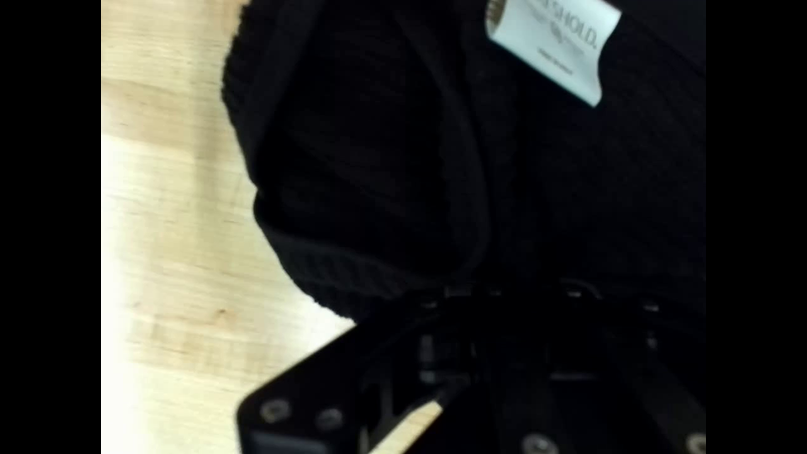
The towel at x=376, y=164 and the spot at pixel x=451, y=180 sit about twenty-eight millimetres from each other.
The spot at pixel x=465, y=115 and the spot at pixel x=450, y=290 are sixty-two millimetres apart.
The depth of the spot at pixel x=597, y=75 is one hundred fifty-five millimetres.
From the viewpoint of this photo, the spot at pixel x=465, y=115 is one hundred fifty-six millimetres away.
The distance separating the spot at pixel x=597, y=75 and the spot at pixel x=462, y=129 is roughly fifty millimetres.
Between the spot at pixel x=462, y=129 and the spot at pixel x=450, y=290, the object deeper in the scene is the spot at pixel x=462, y=129.
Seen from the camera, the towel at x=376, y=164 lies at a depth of one hundred sixty-eight millimetres.
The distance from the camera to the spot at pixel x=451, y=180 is one hundred sixty-three millimetres.
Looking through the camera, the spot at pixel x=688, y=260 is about one hundred fifty-one millimetres away.
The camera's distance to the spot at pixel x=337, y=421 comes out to eighty-seven millimetres.
